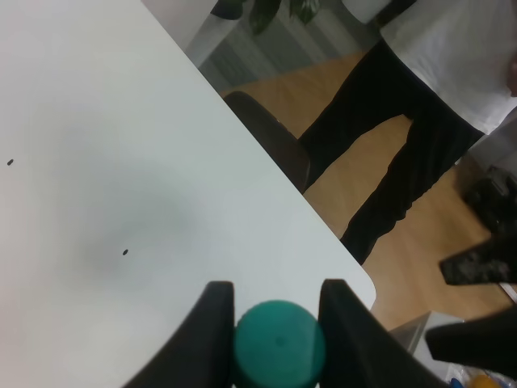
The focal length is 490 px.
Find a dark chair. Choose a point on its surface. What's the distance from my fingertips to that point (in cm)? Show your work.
Where the fingertips would meet: pixel (276, 316), depth ≈ 12.4 cm
Dark chair: pixel (271, 141), depth ≈ 119.7 cm
Forward = object depth - fingertip depth = 119.7 - 12.4 = 107.3 cm
Right of the fingertips ≈ 1.8 cm
Down from the fingertips ≈ -16.5 cm
Straight-line distance = sqrt(forward^2 + right^2 + down^2) = sqrt(107.3^2 + 1.8^2 + (-16.5)^2) = 108.6 cm
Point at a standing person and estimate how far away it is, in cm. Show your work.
Pixel: (420, 120)
Edge pixels: (363, 57), (462, 155)
Size in the image = sqrt((462 - 363)^2 + (155 - 57)^2) = 139 px
True size ≈ 34.3 cm
Distance = focal length * true size / size in the image = 490 * 34.3 / 139 = 120.9 cm
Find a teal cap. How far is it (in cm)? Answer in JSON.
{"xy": [279, 343], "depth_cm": 10.2}
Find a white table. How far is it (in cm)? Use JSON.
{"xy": [98, 161], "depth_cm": 49.0}
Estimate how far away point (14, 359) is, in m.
0.341
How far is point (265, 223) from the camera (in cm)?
61.1
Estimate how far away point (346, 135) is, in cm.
136.1
